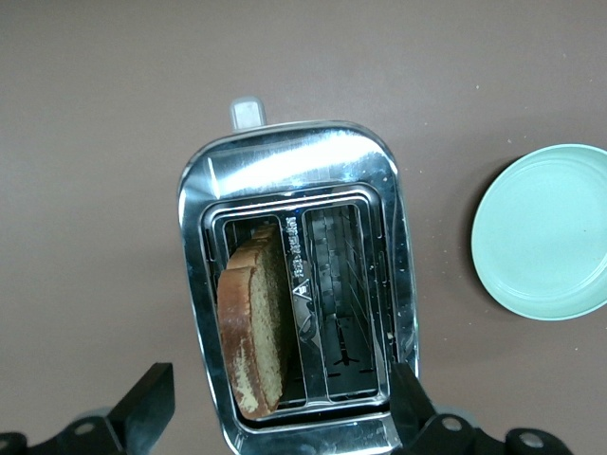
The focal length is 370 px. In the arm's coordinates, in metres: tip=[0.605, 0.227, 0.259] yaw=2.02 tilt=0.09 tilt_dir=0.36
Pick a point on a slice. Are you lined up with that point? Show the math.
Slice: pixel (253, 296)
Spot straight below the gripper: (292, 301)
Offset right in the image ≈ -0.022 m
Offset up in the image ≈ 0.014 m
Image right, in the arm's axes = (cos(yaw), sin(yaw)) = (cos(2.02), sin(2.02)) = (-0.434, 0.901)
Image up, in the arm's axes = (-sin(yaw), cos(yaw)) = (-0.901, -0.434)
Move = offset right × image right + offset up × image up = -0.022 × (-0.434, 0.901) + 0.014 × (-0.901, -0.434) = (-0.003, -0.026) m
New position = tip + move = (0.605, 0.227) + (-0.003, -0.026) = (0.602, 0.201) m
Distance to move = √((-0.003)² + (-0.026)²) = 0.026 m
Lined up (within 0.02 m)? 0.026 ≥ 0.02, so no
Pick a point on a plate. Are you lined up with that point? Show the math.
Plate: pixel (541, 220)
Spot straight below the gripper: (292, 301)
Offset right in the image ≈ 0.280 m
Offset up in the image ≈ 0.024 m
Image right, in the arm's axes = (cos(yaw), sin(yaw)) = (cos(2.02), sin(2.02)) = (-0.434, 0.901)
Image up, in the arm's axes = (-sin(yaw), cos(yaw)) = (-0.901, -0.434)
Move = offset right × image right + offset up × image up = 0.280 × (-0.434, 0.901) + 0.024 × (-0.901, -0.434) = (-0.143, 0.242) m
New position = tip + move = (0.605, 0.227) + (-0.143, 0.242) = (0.462, 0.469) m
Distance to move = √((-0.143)² + 0.242²) = 0.281 m
Lined up (within 0.02 m)? 0.281 ≥ 0.02, so no
